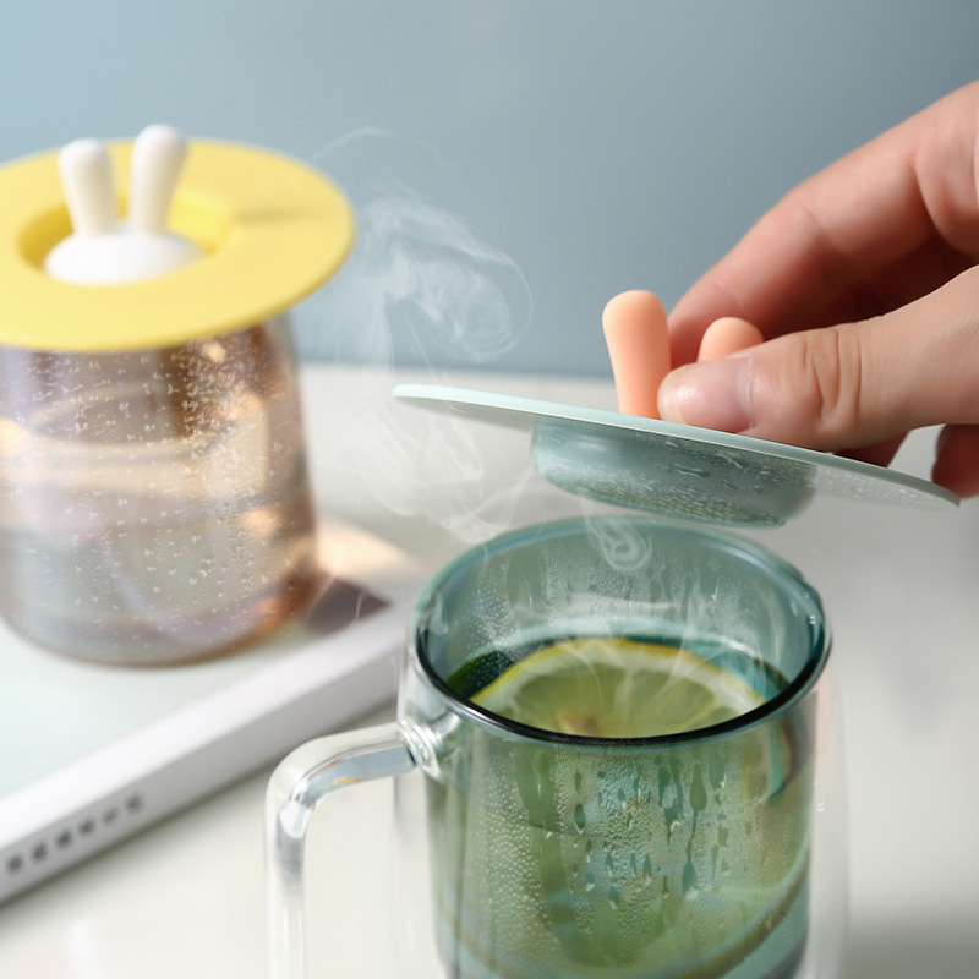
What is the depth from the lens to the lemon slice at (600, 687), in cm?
52.1
